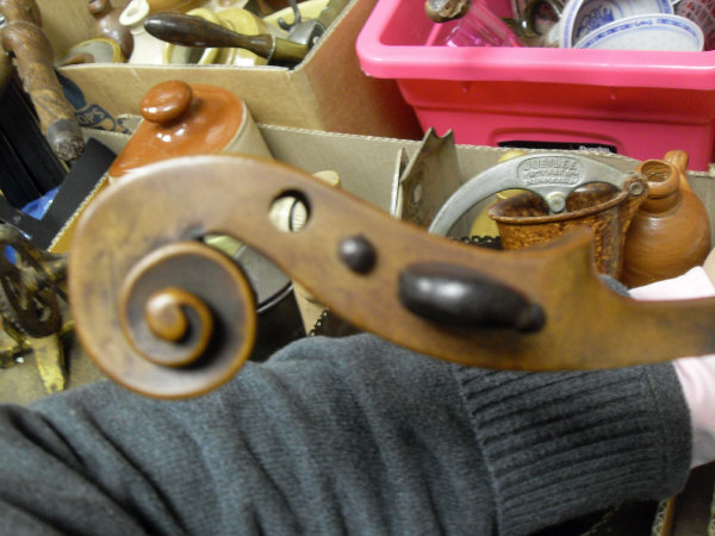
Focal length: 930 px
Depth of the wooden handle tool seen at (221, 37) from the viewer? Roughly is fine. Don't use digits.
One hundred three centimetres
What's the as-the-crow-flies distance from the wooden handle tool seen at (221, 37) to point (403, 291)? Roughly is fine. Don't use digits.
Sixty-three centimetres
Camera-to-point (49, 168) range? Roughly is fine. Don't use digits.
One hundred thirty centimetres
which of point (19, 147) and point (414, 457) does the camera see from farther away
Point (19, 147)
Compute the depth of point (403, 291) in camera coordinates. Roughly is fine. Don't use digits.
Forty-nine centimetres
